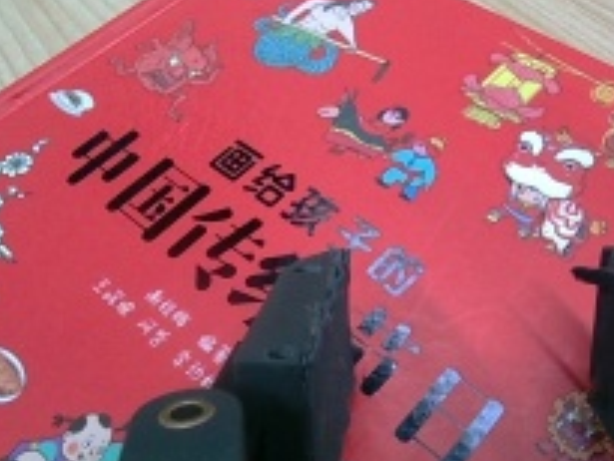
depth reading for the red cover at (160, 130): 154 mm
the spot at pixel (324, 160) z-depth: 139 mm
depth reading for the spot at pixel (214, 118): 153 mm
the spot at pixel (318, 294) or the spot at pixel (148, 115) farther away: the spot at pixel (148, 115)
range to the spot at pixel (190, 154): 147 mm
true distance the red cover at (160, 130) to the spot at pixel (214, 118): 12 mm
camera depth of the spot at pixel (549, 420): 98 mm
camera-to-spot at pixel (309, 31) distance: 166 mm
